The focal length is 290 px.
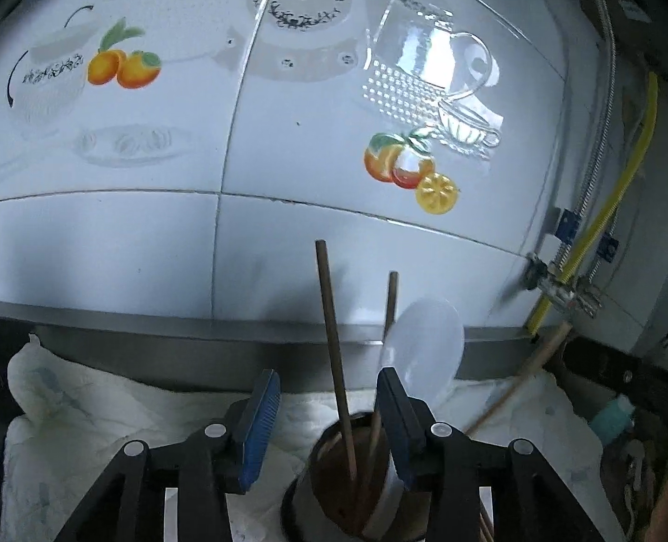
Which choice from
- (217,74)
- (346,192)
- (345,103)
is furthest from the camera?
(346,192)

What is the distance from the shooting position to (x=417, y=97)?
0.20 meters

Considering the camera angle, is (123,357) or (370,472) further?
(123,357)

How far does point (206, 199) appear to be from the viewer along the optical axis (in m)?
0.19

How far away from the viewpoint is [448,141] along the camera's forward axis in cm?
22.1

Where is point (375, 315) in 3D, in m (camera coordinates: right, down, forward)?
(0.042, 0.044, 0.285)

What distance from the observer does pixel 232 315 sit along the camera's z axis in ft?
0.79

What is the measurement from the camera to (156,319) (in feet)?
0.70

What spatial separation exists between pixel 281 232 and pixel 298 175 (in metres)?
0.05

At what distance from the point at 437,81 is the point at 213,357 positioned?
300 millimetres

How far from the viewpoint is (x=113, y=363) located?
193mm

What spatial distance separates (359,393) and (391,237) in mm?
163

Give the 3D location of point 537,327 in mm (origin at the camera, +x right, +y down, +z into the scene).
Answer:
(331, 82, 377)

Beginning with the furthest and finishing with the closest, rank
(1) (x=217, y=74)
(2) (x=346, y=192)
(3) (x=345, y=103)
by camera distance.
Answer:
(2) (x=346, y=192), (3) (x=345, y=103), (1) (x=217, y=74)

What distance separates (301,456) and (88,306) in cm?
25.2

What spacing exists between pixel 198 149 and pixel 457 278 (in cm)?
27.3

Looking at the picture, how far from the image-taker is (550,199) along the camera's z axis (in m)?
0.29

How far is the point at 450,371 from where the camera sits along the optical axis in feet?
0.67

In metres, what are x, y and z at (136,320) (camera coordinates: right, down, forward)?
(-0.170, 0.038, 0.204)

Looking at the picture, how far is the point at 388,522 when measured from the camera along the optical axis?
0.14 m

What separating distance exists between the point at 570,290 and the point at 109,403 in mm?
529

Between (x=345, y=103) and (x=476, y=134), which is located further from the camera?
(x=476, y=134)

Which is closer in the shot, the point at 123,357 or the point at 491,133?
the point at 123,357
